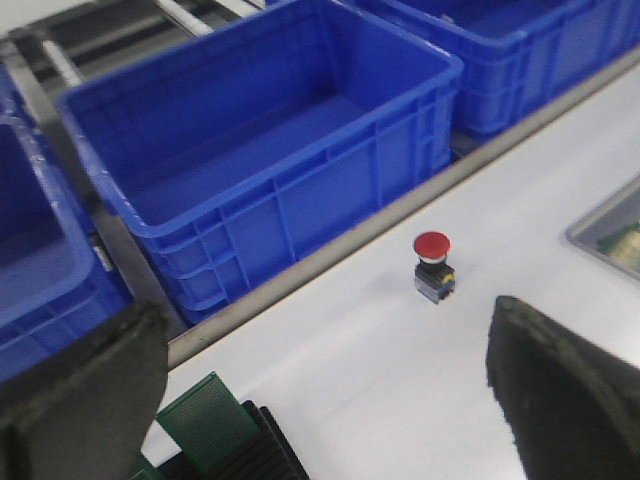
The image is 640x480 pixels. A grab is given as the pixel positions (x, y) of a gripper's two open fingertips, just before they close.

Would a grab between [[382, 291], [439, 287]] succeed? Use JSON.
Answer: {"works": false, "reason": "misses"}

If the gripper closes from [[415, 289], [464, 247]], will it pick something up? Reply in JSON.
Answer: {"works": true}

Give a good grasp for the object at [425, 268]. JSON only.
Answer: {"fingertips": [[405, 265], [461, 262]]}

